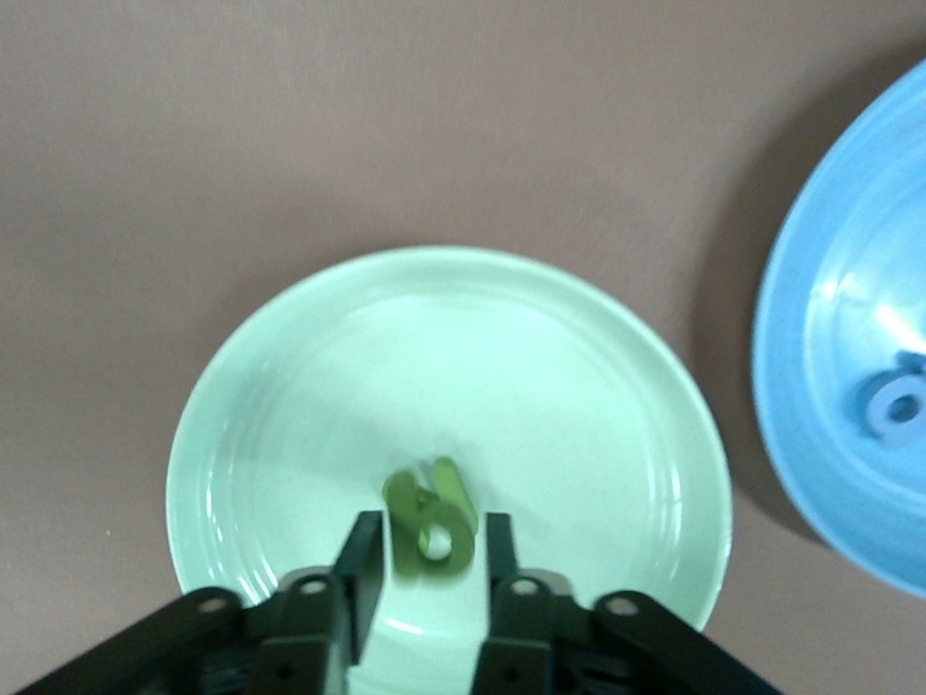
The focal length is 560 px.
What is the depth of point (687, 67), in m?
0.188
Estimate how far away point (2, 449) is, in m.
0.225
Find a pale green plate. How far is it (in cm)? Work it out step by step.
Location: (402, 358)
Opposite edges: (182, 415), (719, 444)
Apparent size = √((719 - 182)² + (444 - 415)²) = 538 px
True size ≈ 18.1 cm
Depth = focal length · true size / apparent size = 560 · 18.1 / 538 = 18.8 cm
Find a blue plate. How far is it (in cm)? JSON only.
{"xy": [841, 317], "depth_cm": 19.8}
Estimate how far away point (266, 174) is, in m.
0.200
